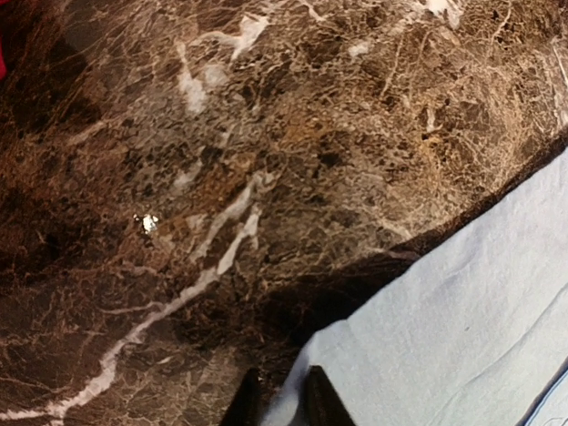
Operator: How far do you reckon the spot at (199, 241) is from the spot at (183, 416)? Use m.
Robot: 0.083
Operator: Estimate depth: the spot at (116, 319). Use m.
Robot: 0.104
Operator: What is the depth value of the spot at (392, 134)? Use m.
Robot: 0.111
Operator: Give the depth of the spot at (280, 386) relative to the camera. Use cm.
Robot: 11.8
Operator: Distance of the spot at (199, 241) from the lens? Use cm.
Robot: 10.5
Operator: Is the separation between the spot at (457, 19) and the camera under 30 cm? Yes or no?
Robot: Yes
